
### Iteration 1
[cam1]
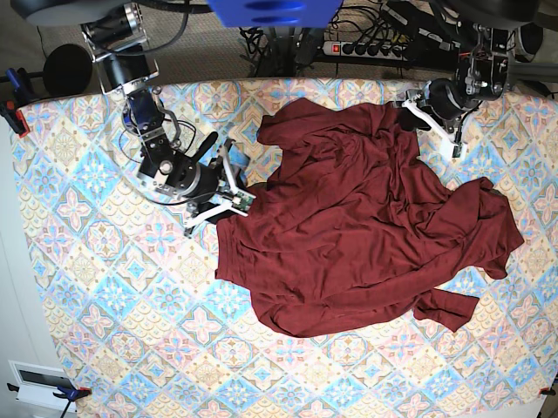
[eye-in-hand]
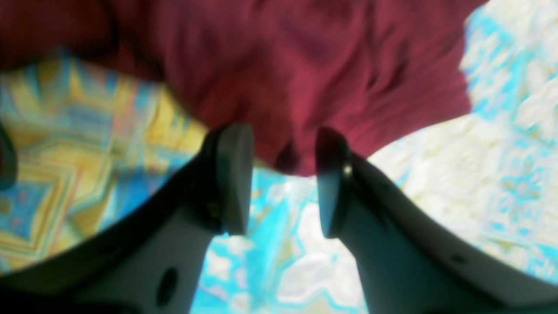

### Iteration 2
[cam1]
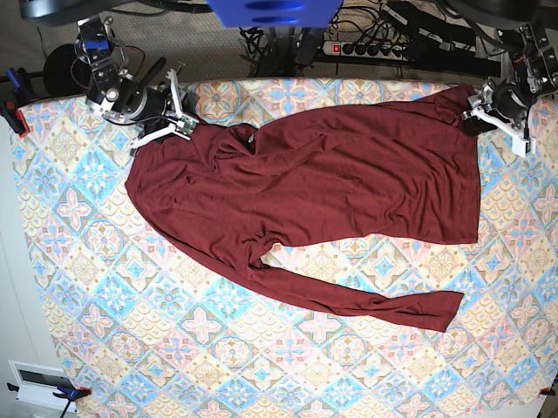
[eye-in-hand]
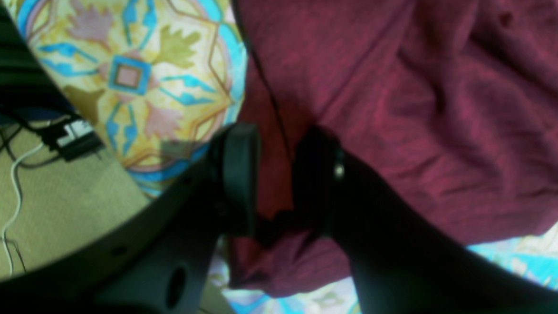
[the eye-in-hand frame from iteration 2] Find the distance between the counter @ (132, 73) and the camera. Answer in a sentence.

The depth is 96 mm.

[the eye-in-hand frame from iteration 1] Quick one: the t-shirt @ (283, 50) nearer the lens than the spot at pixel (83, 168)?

No


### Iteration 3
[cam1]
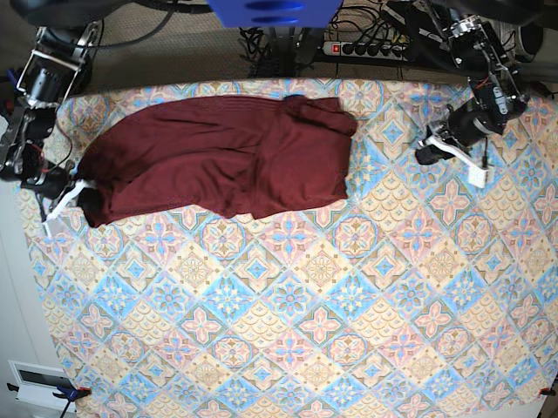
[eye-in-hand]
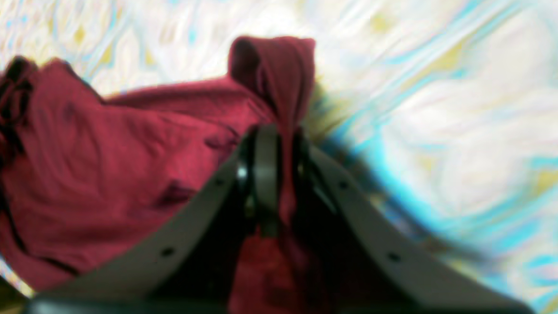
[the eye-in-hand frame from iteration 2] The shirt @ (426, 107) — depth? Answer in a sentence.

The camera is 117 mm from the shirt @ (426, 107).

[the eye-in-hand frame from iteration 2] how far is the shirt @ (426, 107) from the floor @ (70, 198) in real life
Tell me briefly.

985 mm or so.

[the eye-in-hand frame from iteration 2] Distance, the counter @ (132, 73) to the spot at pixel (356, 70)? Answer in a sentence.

That's roughly 86 mm.

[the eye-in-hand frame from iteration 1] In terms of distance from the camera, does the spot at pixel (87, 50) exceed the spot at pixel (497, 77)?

No

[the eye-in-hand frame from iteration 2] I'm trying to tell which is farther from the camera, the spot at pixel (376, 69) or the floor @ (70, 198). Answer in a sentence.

The floor @ (70, 198) is deeper.

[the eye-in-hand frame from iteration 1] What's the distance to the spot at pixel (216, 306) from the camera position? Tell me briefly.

148 mm, roughly.

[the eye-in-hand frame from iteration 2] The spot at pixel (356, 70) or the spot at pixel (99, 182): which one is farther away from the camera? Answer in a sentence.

I think the spot at pixel (99, 182).

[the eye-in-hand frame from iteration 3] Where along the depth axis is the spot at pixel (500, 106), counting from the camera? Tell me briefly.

Maybe 118 mm.

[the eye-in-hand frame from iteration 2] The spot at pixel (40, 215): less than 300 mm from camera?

No

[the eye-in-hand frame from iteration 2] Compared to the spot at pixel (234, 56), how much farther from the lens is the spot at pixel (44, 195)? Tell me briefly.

673 mm farther.

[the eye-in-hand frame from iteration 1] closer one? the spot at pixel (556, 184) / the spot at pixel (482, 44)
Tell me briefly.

Looks like the spot at pixel (482, 44).

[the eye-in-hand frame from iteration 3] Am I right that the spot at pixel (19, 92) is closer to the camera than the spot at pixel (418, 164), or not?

No

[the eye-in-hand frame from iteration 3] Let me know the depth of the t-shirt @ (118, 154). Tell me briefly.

187 mm from the camera.

